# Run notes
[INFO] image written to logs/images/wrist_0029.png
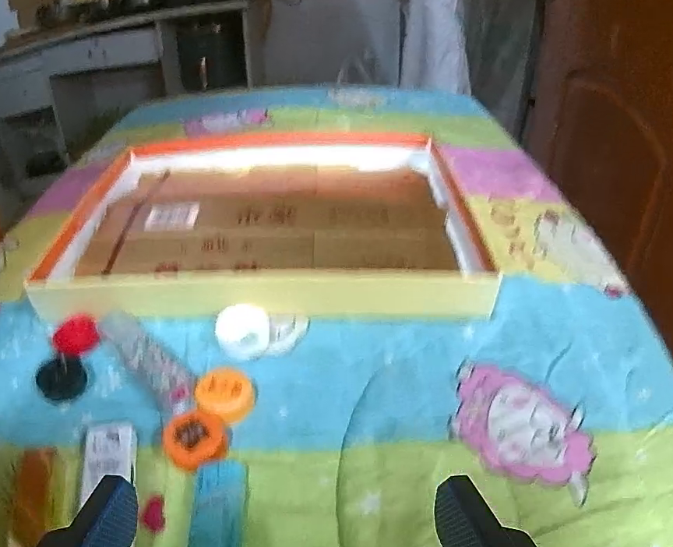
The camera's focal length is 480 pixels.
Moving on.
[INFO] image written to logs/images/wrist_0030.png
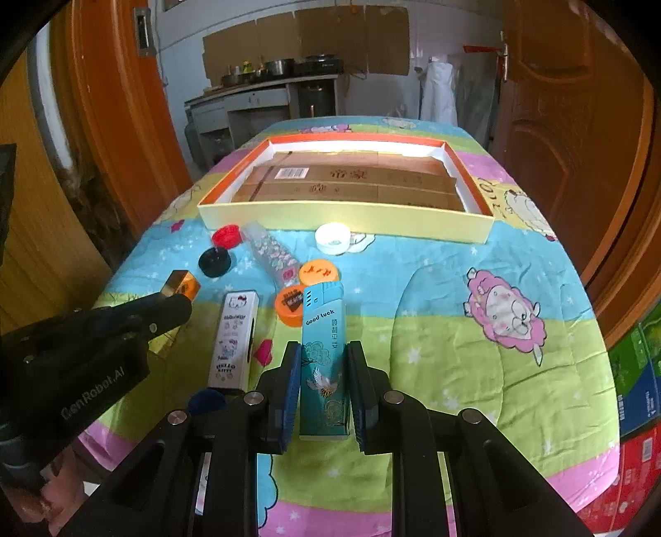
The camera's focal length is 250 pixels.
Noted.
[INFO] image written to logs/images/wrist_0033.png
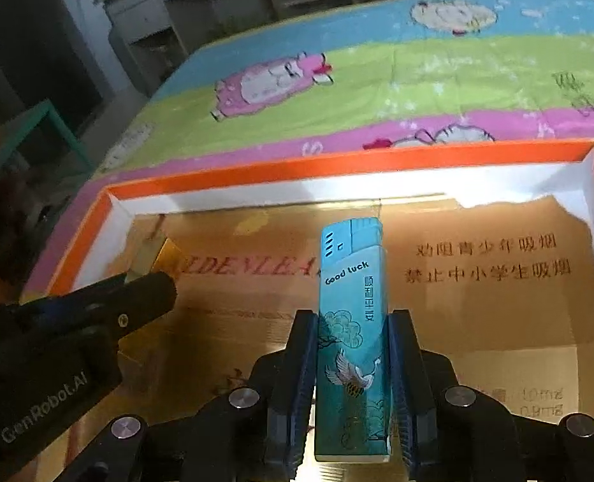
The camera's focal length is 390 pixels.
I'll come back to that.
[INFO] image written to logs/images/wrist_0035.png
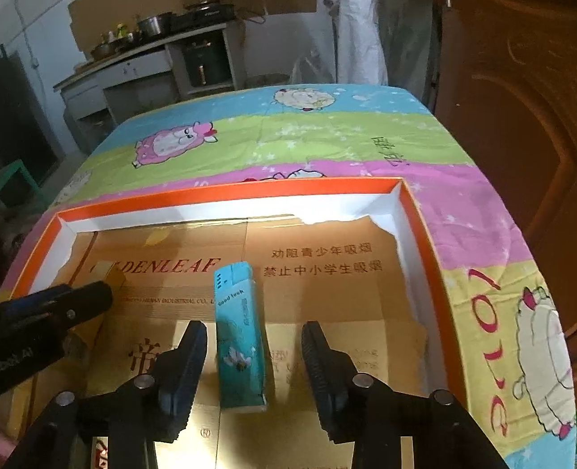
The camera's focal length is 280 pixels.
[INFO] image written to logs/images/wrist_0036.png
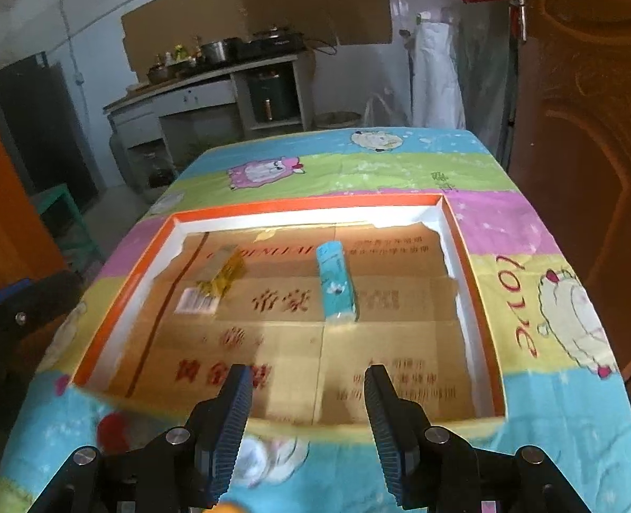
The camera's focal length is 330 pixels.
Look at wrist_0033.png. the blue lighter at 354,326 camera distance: 11.6 centimeters
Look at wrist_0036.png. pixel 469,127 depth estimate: 139.7 centimeters
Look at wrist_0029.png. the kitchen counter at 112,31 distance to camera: 151.9 centimeters
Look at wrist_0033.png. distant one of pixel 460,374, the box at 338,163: the box at 338,163
